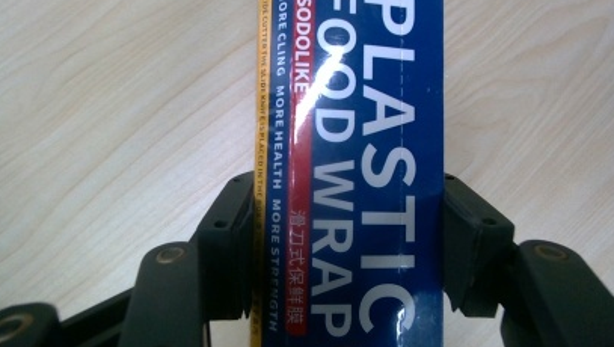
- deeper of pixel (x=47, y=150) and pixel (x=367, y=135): Pixel (x=47, y=150)
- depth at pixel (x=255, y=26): 18.8 cm
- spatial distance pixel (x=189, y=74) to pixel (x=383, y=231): 15.0 cm
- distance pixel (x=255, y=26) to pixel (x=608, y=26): 21.9 cm
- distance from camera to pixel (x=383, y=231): 8.2 cm
